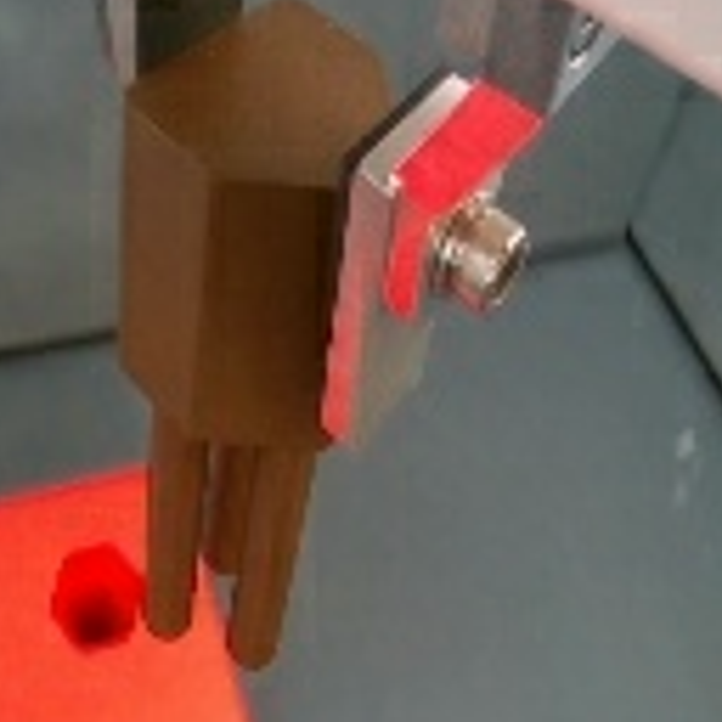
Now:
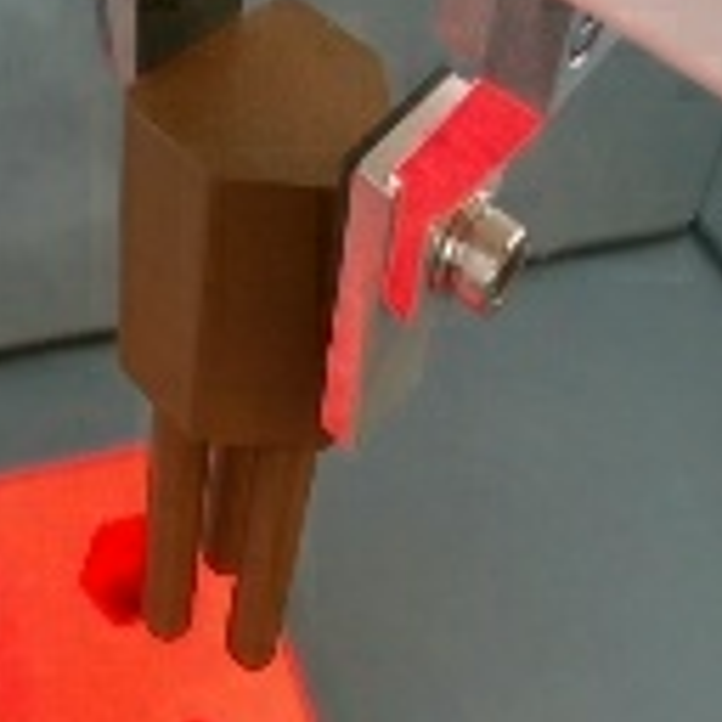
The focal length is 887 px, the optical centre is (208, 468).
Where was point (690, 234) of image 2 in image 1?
[625, 244]
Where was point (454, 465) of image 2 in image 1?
[393, 475]
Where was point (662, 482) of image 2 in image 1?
[582, 493]
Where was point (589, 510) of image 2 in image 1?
[514, 520]
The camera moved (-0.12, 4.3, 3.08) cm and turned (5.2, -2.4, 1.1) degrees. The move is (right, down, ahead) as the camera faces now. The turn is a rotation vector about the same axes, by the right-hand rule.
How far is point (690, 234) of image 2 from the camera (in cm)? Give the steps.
Match in image 1: (625, 244)
Lens distortion: small, but non-square pixels can throw off triangulation
Depth by eye ~ 53.4 cm
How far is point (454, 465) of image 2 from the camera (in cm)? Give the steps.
Match in image 1: (393, 475)
Lens distortion: small
Corrected for the turn = (393, 475) rotated by (-5.2, 2.4, -1.1) degrees = (434, 552)
Parallax in y = 552 - 465 = 87 px
Pixels from centre = 552 - 468 = 84 px
Depth = (focal length * move down - pixels from centre * move ahead) / parallax = (887 * 4.3 - 84 * 3.08) / 87 = (3814.1 - 258.72) / 87 = 3555.38 / 87 = 40.9 cm
